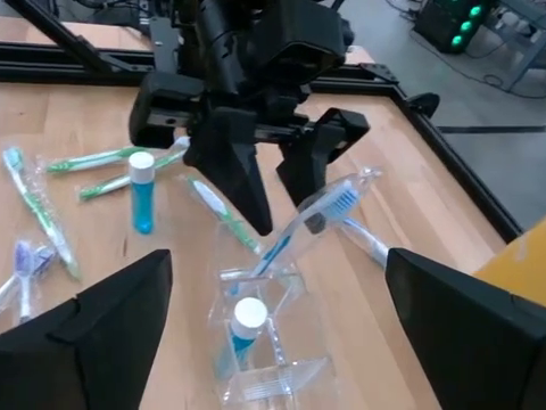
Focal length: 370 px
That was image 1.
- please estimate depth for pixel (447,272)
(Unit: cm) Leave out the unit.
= 9.1
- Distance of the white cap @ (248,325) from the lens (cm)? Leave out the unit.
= 24.5
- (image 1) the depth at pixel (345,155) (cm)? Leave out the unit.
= 55.2
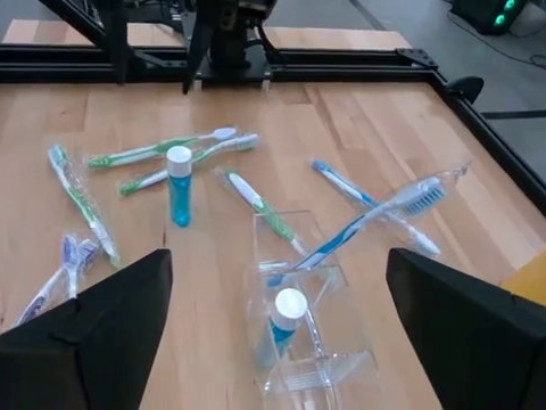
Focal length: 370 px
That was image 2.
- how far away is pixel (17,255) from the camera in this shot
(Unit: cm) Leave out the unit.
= 33.6
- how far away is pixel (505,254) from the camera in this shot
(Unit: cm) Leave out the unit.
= 44.7
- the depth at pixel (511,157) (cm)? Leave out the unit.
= 54.7
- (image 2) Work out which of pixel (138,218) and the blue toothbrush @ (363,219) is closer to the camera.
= blue toothbrush @ (363,219)
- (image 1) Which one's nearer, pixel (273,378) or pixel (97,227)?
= pixel (273,378)
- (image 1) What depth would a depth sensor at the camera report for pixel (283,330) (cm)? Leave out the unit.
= 35.0
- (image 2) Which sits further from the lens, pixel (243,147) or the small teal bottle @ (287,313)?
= pixel (243,147)
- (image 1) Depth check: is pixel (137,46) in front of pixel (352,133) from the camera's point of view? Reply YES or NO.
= NO.
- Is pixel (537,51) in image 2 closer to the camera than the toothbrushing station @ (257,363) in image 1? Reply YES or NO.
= NO.
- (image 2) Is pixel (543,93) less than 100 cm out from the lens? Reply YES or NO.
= NO.
